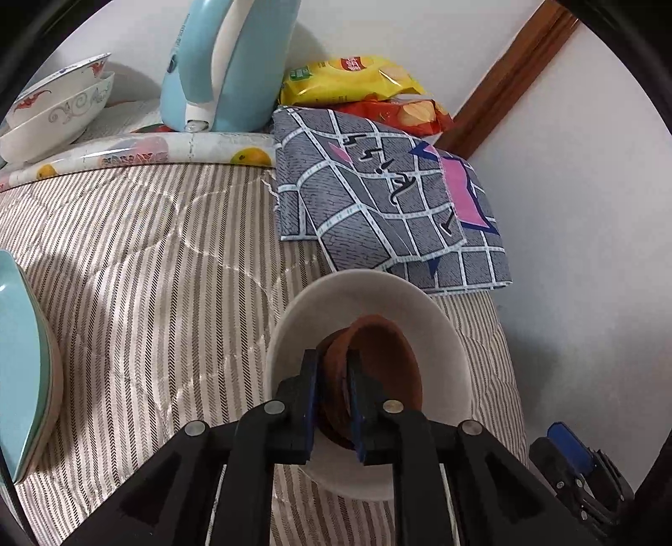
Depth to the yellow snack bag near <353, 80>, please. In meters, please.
About 0.235 meters from the camera.
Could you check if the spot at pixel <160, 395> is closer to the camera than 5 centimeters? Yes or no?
no
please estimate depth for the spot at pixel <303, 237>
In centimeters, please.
Its depth is about 20.1 centimeters.
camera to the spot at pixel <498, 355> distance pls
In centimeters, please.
The camera is 25.1 centimeters from the spot at pixel <498, 355>.
